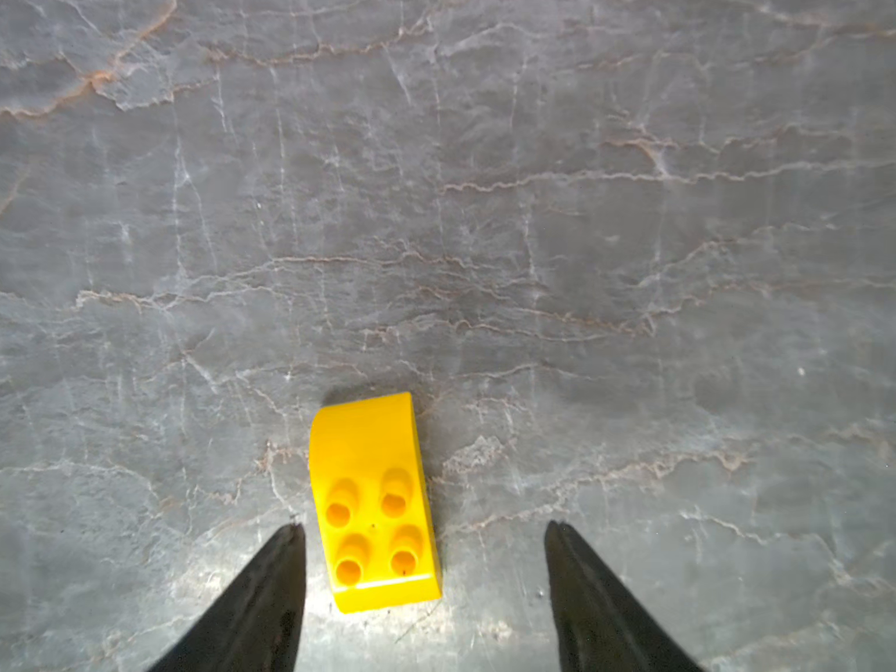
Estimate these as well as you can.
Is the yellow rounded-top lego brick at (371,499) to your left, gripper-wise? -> yep
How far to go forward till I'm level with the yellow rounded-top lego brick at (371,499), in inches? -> 0.7 inches
